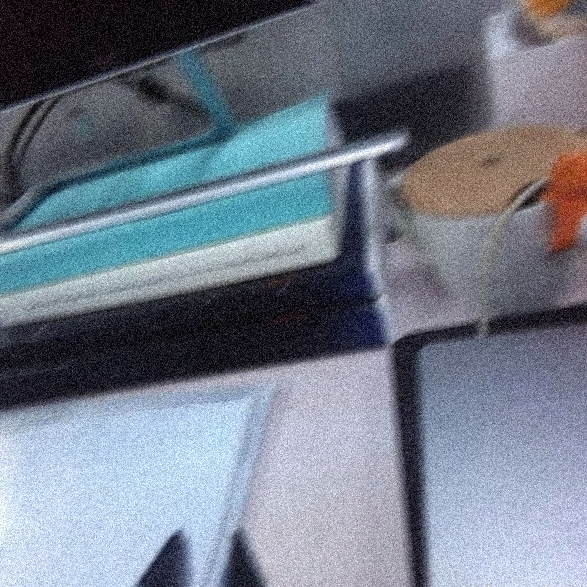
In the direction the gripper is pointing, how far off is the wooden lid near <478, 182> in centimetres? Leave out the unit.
24.9
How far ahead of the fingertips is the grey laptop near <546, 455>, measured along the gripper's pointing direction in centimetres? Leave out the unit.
10.8
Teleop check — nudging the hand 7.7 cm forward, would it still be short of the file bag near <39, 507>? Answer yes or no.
yes
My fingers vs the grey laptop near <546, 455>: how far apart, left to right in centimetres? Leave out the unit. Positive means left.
-11.5
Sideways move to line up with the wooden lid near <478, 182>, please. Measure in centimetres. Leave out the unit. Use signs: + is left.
-11.8
